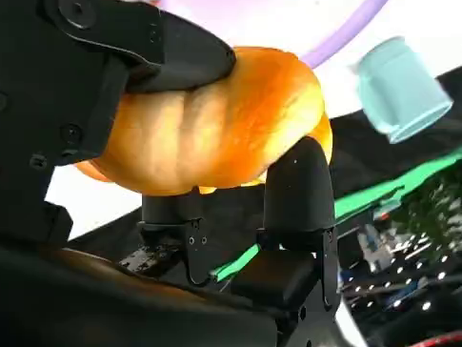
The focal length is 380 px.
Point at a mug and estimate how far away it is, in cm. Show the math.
Location: (402, 98)
Edge pixels: (366, 114), (425, 68)
Size in pixels = sqrt((425 - 366)**2 + (114 - 68)**2) = 75 px
True size ~ 7.9 cm
Depth = focal length * true size / size in pixels = 380 * 7.9 / 75 = 40.0 cm
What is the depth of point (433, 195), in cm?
430.8
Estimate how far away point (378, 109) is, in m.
0.411
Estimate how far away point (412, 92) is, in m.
0.399
